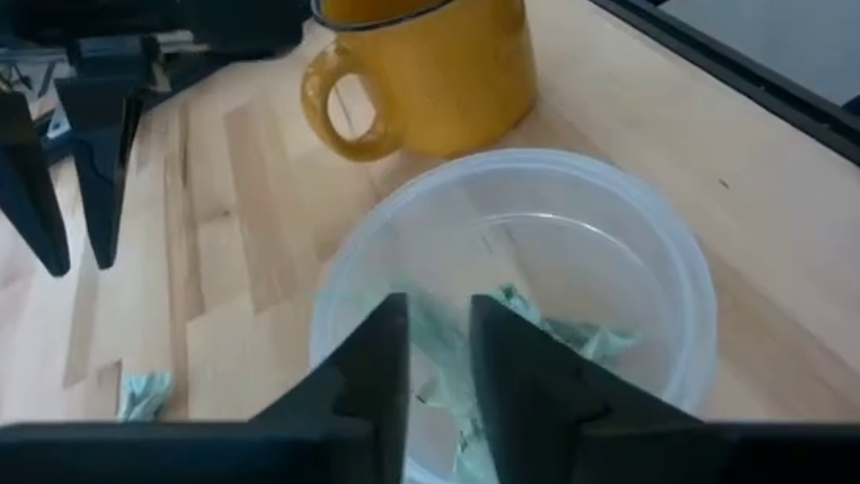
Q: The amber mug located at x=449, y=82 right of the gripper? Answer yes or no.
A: yes
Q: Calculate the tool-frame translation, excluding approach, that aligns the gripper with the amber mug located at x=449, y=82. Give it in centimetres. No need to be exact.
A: right: 2 / up: 4
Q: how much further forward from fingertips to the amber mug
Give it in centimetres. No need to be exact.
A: 17
